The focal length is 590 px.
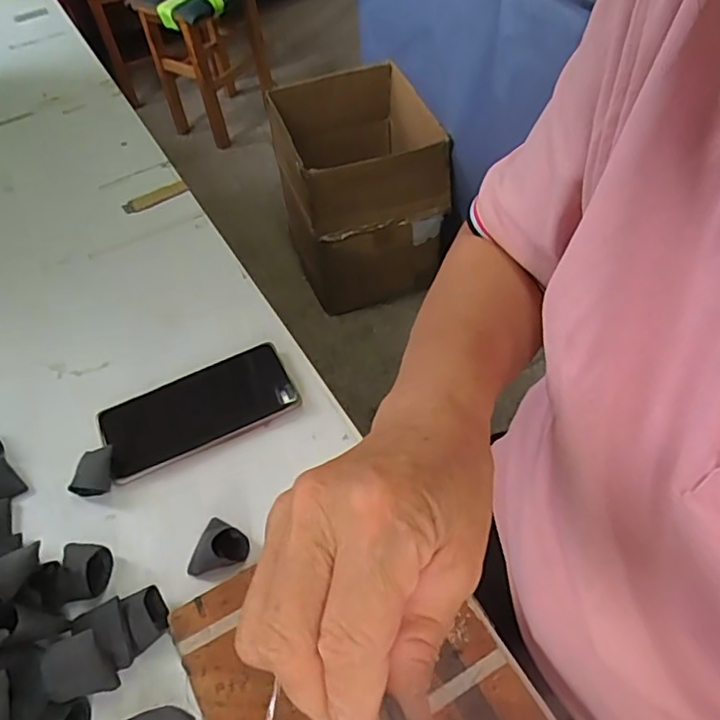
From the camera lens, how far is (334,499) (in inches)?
6.64

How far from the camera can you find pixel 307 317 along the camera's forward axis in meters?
1.596

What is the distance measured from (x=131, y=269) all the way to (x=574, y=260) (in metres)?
0.501

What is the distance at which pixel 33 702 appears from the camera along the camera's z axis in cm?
36.2

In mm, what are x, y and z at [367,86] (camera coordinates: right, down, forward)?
(18, -671, 1444)

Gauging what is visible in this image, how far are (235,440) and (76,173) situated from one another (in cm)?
44.9

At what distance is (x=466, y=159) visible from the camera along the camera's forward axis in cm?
132.8

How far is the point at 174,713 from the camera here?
37.1 cm

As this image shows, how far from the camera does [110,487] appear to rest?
46.3cm

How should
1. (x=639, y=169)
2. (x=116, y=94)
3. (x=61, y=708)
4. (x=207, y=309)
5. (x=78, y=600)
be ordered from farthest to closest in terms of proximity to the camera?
(x=116, y=94), (x=207, y=309), (x=78, y=600), (x=61, y=708), (x=639, y=169)

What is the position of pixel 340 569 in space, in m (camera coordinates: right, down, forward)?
(-0.005, 0.058, 0.164)

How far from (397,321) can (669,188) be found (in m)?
1.292

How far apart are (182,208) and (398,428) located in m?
0.550

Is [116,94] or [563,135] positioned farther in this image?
[116,94]

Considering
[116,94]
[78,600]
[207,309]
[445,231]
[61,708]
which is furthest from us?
[445,231]

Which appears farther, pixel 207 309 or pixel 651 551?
pixel 207 309

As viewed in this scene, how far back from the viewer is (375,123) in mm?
1532

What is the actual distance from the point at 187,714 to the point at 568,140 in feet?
1.309

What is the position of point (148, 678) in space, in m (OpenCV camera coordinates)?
(-0.136, 0.204, 0.377)

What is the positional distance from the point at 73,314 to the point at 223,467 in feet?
0.776

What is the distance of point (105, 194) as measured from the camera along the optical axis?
28.11 inches

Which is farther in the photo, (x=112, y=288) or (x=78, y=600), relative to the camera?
(x=112, y=288)

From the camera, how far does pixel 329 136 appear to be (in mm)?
1444
